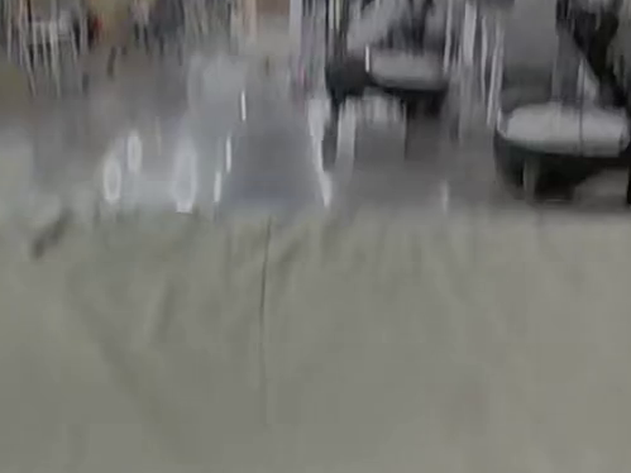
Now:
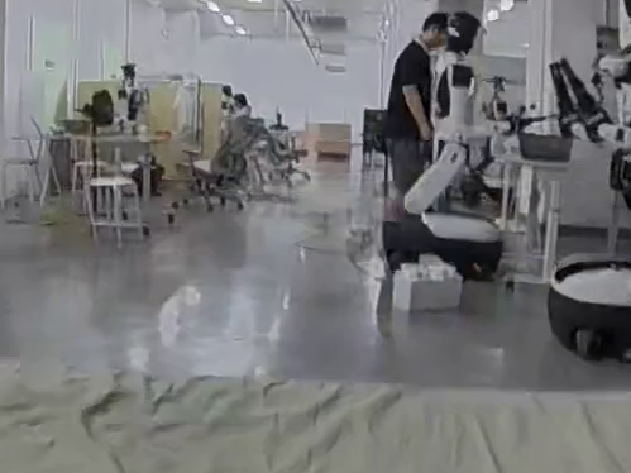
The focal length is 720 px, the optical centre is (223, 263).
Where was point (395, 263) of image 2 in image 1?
[338, 103]
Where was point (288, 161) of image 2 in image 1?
[227, 8]
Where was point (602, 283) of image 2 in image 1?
[548, 124]
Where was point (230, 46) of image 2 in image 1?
out of view
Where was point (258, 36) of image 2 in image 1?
out of view
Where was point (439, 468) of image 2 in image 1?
[396, 283]
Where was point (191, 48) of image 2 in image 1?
out of view
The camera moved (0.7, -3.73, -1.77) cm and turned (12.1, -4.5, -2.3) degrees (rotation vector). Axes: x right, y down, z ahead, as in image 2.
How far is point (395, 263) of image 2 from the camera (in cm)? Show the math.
Same point in image 1: (338, 103)
Lens distortion: small
With the camera's turn undone = (338, 103) rotated by (-12.1, 4.5, 2.3) degrees = (397, 262)
Disparity in x = 397 - 395 = 2 px, too small to triangulate
Depth by eye: about 406.2 cm
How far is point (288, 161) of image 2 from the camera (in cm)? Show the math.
Same point in image 1: (227, 8)
Lens distortion: too large to triangulate
Depth by eye: about 694.2 cm
